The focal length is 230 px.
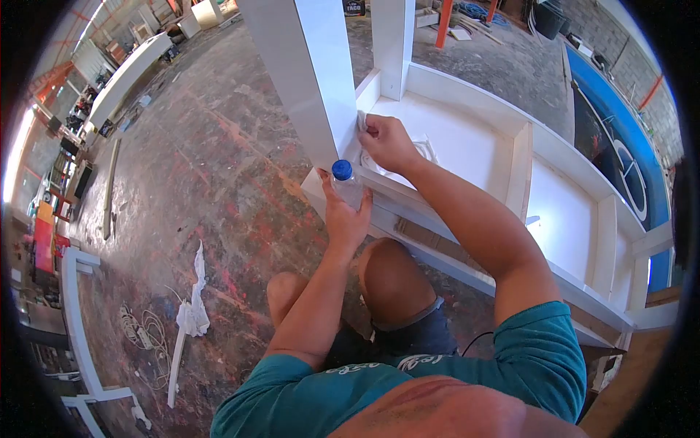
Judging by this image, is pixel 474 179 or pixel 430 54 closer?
pixel 474 179

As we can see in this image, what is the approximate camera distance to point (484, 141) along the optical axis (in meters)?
0.520

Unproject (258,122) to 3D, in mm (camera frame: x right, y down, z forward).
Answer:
(-572, -583, 1278)

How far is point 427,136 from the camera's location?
0.532m

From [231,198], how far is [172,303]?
72.0 cm

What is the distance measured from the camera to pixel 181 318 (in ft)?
2.830

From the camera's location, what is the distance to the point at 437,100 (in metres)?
0.577

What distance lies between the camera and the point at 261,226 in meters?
1.026

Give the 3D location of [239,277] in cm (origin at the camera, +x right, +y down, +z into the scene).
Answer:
(-51.7, 30.6, 95.6)

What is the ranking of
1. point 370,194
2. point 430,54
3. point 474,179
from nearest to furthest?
point 370,194 < point 474,179 < point 430,54

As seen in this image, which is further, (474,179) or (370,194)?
(474,179)

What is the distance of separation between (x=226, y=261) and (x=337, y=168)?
36.45 inches

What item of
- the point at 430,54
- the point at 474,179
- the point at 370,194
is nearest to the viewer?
the point at 370,194

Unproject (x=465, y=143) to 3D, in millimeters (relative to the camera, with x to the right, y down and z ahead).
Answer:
(314, -187, 521)

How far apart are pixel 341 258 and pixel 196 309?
1034mm

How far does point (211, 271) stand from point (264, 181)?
559 millimetres

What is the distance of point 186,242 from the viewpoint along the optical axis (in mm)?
1041

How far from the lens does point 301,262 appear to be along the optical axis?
0.944 m

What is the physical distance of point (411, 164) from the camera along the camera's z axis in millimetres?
349

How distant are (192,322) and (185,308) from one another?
0.085 meters

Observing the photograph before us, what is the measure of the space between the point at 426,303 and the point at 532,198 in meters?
0.471

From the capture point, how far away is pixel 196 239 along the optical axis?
1.045m
